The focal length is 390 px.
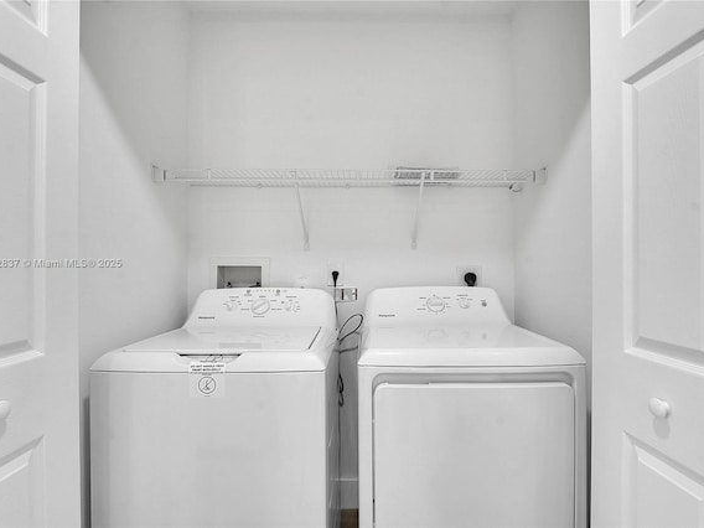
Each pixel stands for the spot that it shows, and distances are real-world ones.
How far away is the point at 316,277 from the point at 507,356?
1092 mm

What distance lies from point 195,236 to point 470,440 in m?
1.63

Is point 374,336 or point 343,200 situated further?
point 343,200

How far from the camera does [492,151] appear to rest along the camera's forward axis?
206 centimetres

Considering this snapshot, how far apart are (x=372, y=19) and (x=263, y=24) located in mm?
573

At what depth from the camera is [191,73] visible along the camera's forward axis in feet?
6.85

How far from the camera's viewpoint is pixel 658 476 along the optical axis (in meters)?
0.80

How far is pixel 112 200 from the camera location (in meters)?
1.49

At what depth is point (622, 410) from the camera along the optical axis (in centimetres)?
89

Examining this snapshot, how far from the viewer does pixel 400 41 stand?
2078 millimetres

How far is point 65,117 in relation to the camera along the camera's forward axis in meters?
0.93

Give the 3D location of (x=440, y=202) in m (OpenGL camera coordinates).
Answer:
(0.47, 0.32, -2.07)

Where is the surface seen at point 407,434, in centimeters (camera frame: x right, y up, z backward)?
(17, -52, -121)

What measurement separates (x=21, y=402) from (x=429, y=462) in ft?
3.40

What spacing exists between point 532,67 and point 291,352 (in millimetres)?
1693

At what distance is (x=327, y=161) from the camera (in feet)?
6.81

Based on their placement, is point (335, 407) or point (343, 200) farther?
point (343, 200)

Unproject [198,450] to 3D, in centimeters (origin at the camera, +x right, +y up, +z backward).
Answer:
(-45, -56, -118)

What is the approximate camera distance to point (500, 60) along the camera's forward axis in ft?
6.72

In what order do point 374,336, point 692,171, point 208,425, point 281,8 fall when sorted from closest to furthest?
point 692,171 < point 208,425 < point 374,336 < point 281,8

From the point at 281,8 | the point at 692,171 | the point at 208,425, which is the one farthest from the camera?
the point at 281,8

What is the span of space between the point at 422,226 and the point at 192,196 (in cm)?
121

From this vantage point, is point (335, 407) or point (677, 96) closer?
point (677, 96)
